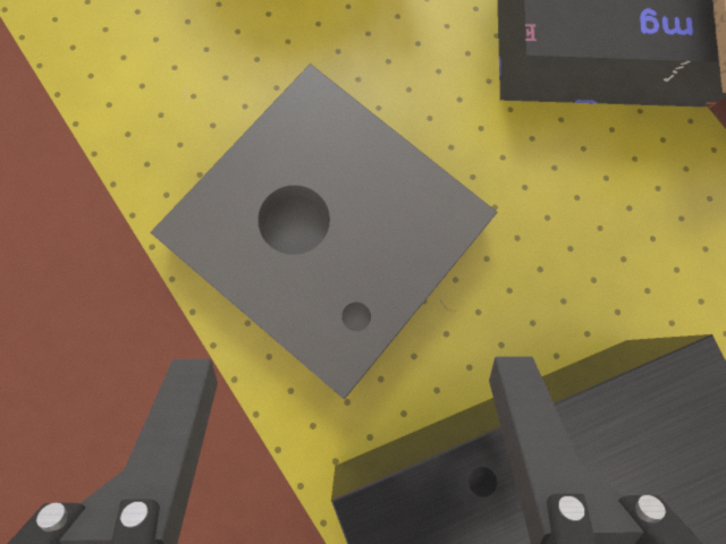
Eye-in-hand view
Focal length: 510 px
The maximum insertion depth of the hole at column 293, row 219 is 1.4 cm.
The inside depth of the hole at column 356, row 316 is 0.5 cm.
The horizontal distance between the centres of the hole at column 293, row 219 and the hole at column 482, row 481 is 10.4 cm.
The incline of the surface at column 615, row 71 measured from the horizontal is 90°.
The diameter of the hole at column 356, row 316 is 1.1 cm.
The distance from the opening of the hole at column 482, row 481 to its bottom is 1.0 cm.
